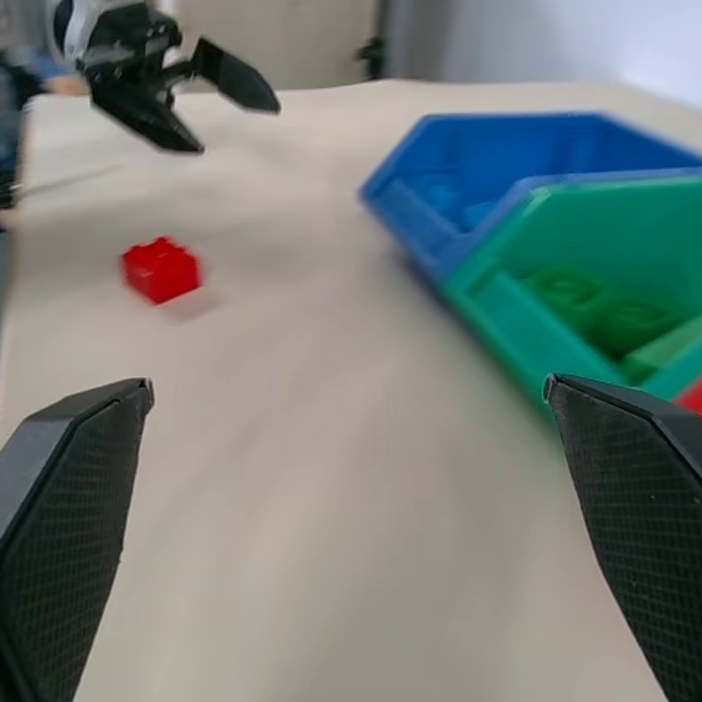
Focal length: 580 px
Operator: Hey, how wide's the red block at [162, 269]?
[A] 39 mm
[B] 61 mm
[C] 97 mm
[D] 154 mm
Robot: A
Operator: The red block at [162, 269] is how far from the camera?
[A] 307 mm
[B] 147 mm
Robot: A
